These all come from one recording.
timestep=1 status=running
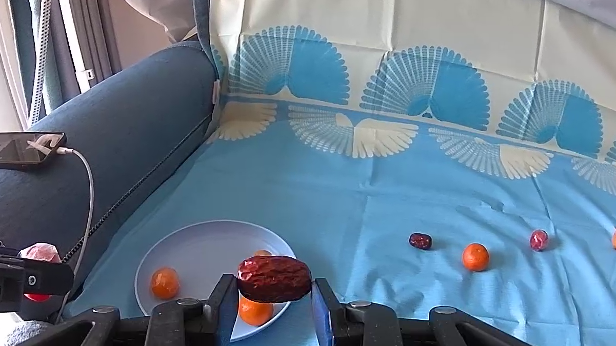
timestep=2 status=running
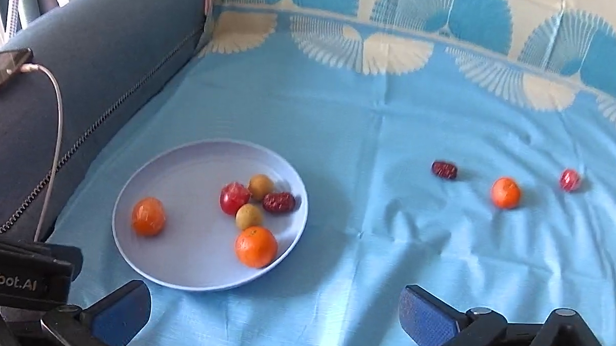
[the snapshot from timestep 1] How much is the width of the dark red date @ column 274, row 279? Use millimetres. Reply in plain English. For the dark red date @ column 274, row 279, the width is 18 mm.
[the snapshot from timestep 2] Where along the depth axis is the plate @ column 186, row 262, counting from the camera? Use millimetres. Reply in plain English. Relative to the camera, the plate @ column 186, row 262 sits at a depth of 358 mm.
